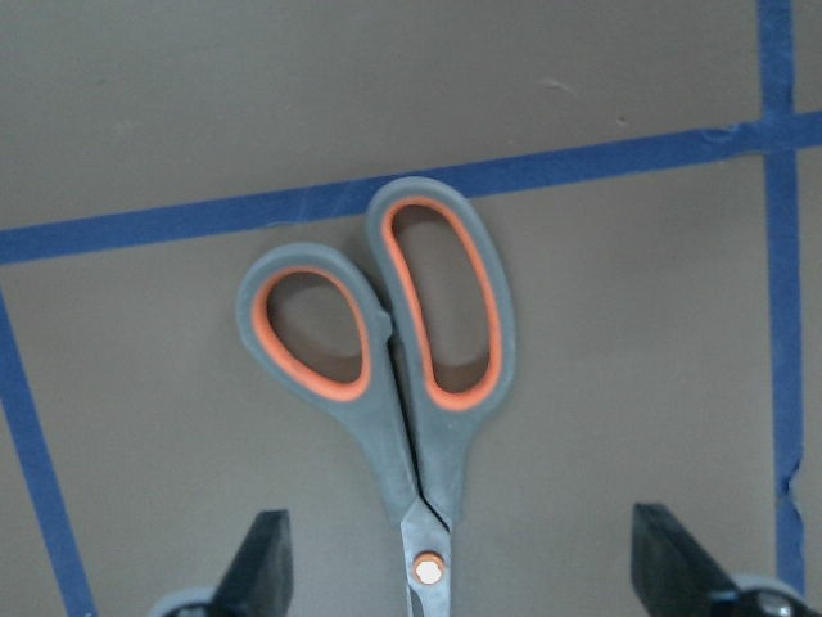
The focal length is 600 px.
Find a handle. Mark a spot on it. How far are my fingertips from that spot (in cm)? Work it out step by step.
Where the fingertips would meet: pixel (457, 525), depth ≈ 16.0 cm
Handle: pixel (446, 418), depth ≈ 17.8 cm
Forward = object depth - fingertip depth = 17.8 - 16.0 = 1.8 cm
Right of the fingertips ≈ -0.2 cm
Down from the fingertips ≈ -2.6 cm
Straight-line distance = sqrt(forward^2 + right^2 + down^2) = sqrt(1.8^2 + (-0.2)^2 + (-2.6)^2) = 3.2 cm
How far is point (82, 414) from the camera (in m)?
0.184
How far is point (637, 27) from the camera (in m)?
0.166
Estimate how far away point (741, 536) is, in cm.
19.7
